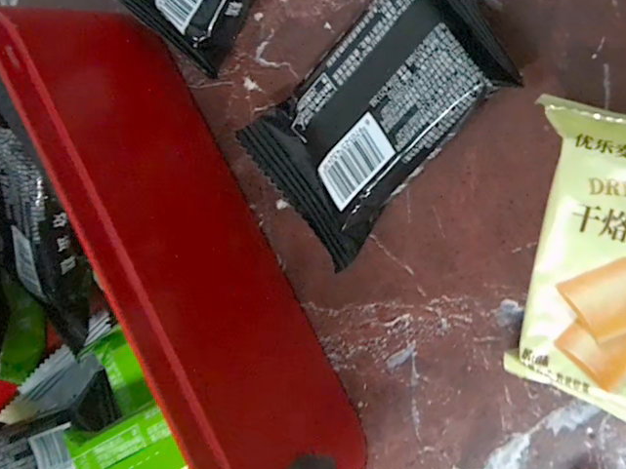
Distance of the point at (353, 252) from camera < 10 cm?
Nope
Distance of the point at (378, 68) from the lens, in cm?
18.8 cm
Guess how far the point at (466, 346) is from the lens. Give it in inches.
8.1 in
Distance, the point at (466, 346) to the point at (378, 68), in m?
0.084 m
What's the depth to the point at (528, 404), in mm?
198 mm
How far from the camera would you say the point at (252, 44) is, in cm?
23.2 cm
